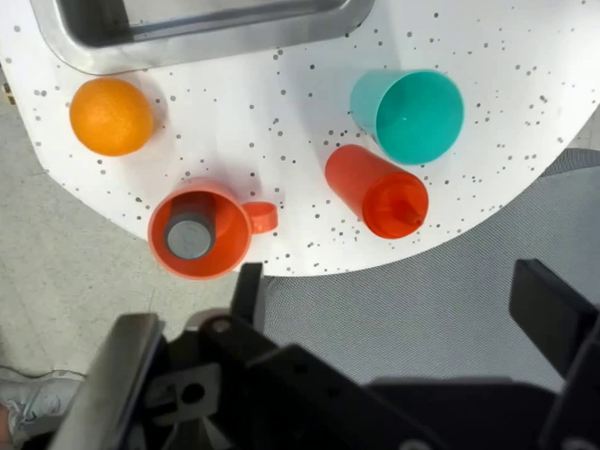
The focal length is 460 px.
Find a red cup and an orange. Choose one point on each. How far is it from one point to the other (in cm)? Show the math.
Red cup: pixel (383, 192), depth ≈ 22.2 cm
Orange: pixel (110, 111), depth ≈ 23.1 cm
Difference in the image plane ≈ 14.2 cm
Depth difference = 23.1 - 22.2 = 0.9 cm
Total distance = √(difference in the image plane² + depth difference²) = √(14.2² + 0.9²) = 14.2 cm
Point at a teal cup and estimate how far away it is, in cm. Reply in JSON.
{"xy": [408, 110], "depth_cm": 25.7}
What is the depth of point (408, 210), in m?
0.215
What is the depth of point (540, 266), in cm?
15.0
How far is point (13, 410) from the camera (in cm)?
88.7
